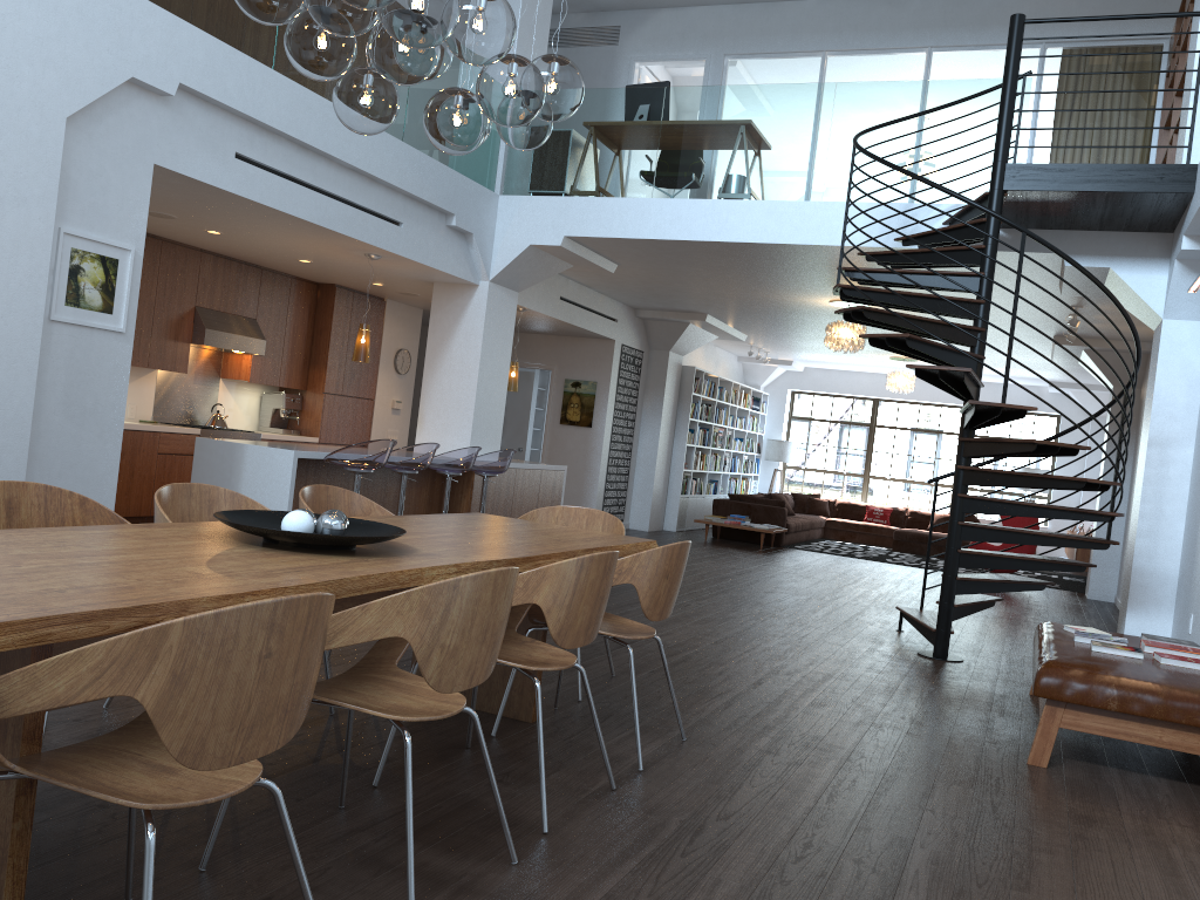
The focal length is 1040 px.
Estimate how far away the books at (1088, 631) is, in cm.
563.8
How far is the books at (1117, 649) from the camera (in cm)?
505.7
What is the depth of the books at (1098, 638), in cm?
532.4
